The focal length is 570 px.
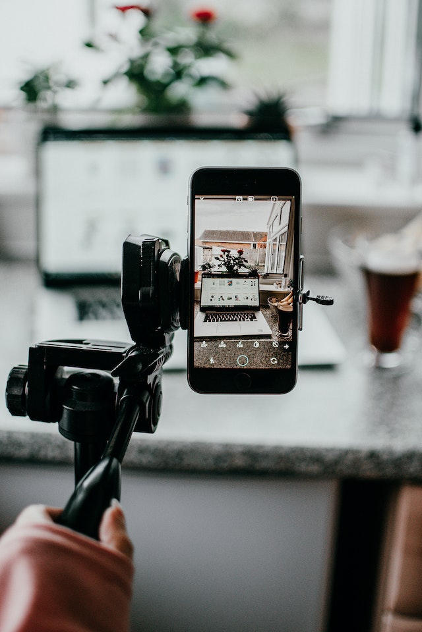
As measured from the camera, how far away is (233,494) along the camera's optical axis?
0.64 m

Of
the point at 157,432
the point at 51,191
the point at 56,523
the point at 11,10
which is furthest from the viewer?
the point at 11,10

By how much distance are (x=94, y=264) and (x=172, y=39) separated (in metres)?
0.48

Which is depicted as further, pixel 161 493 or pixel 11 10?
pixel 11 10

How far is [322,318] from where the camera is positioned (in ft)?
2.97

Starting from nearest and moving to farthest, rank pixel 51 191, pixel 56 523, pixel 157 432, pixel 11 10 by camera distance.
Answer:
pixel 56 523
pixel 157 432
pixel 51 191
pixel 11 10

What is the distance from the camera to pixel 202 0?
1.22 metres

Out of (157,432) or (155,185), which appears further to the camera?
(155,185)

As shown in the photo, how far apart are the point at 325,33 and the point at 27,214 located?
2.61 ft

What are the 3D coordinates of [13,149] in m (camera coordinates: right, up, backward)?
(-0.40, 0.34, -1.17)

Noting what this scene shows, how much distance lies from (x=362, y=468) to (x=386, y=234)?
71 centimetres

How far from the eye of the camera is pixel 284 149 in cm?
101

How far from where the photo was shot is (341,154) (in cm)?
134

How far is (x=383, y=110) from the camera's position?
1.33 m

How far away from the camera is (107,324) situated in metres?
0.87

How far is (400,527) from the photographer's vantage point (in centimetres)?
66

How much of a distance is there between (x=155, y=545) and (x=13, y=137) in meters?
0.85

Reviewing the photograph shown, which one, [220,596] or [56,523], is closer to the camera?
[56,523]

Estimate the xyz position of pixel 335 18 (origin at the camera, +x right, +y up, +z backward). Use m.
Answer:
(0.28, 0.68, -1.30)

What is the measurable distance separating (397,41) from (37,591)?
137cm

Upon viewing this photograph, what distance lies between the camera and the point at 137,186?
99 centimetres

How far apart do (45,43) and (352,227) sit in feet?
2.60

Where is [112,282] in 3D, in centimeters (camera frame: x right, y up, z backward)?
(-17, 6, -101)
